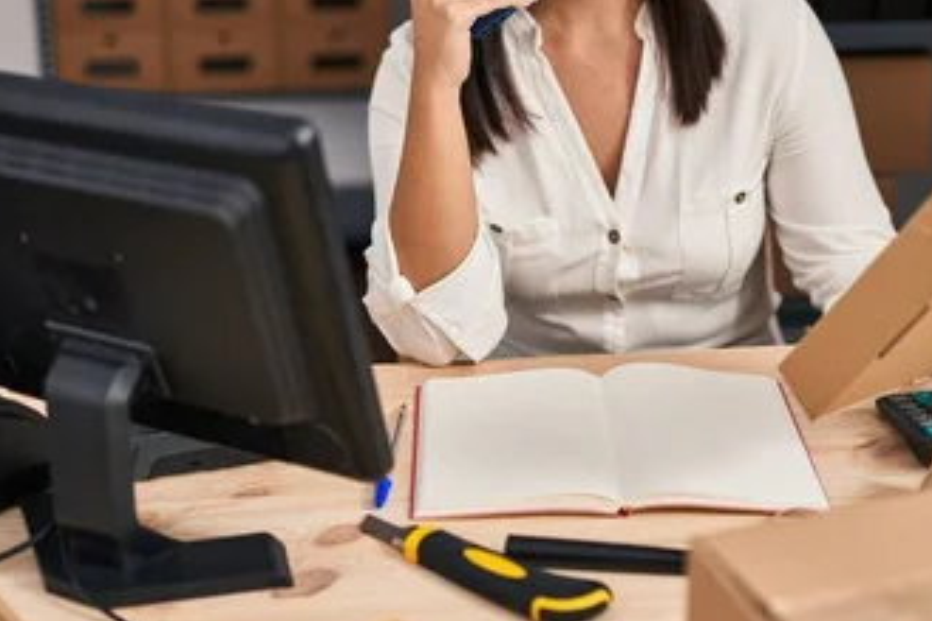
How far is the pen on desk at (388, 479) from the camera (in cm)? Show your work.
Opposite edges: (406, 406), (376, 510)
Actual span ~ 7.9 cm
Apparent span = sqrt((406 - 376)**2 + (510 - 406)**2) = 108 px
Focal length ~ 1590 px
Depth = focal length * actual span / apparent span = 1590 * 7.9 / 108 = 116.3 cm
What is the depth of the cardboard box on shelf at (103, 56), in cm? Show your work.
Opposite edges: (55, 58), (164, 59)
Actual span ~ 19.6 cm
Apparent span = sqrt((164 - 55)**2 + (59 - 58)**2) = 109 px
Depth = focal length * actual span / apparent span = 1590 * 19.6 / 109 = 285.9 cm
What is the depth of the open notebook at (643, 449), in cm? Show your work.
Opposite edges: (415, 441), (803, 436)
Actual span ~ 29.4 cm
Apparent span = sqrt((803 - 415)**2 + (441 - 436)**2) = 388 px
Depth = focal length * actual span / apparent span = 1590 * 29.4 / 388 = 120.5 cm
